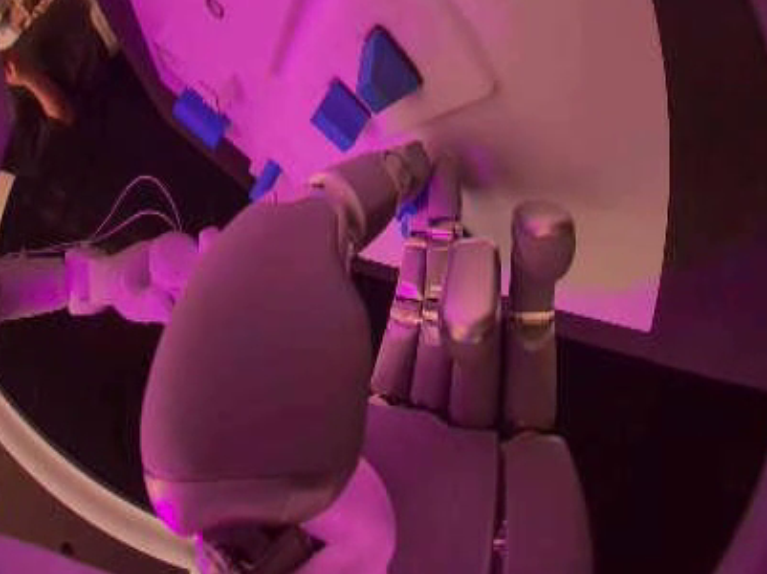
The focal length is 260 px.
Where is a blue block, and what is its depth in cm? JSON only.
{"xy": [389, 75], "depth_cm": 7.8}
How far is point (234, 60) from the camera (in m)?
0.143
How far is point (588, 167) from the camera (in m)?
0.075
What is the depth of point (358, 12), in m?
0.079
